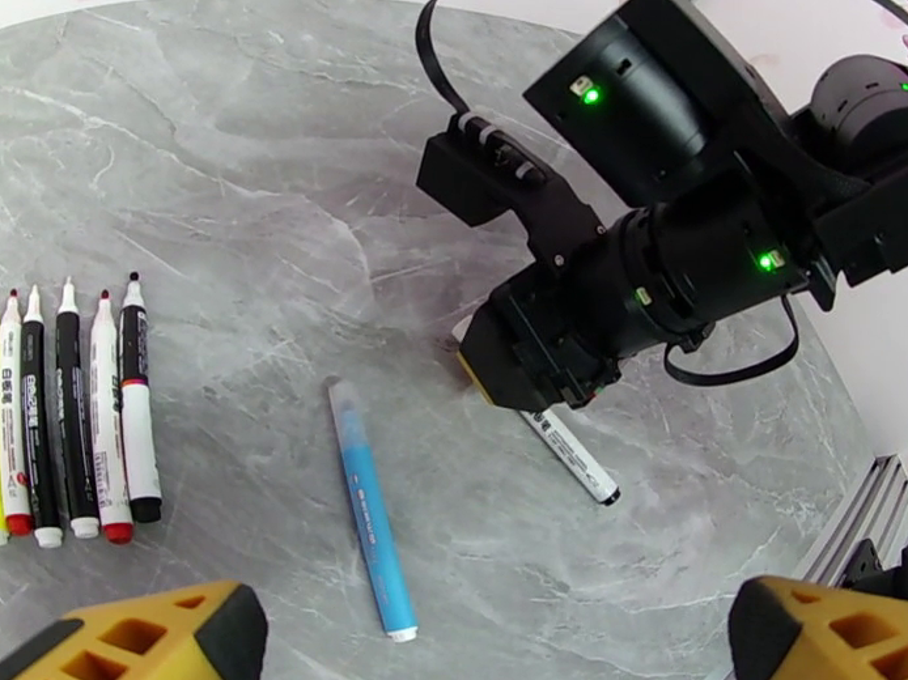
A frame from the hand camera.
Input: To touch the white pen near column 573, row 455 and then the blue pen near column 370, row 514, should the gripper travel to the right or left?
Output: left
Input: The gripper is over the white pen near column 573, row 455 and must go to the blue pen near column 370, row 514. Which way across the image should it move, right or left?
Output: left
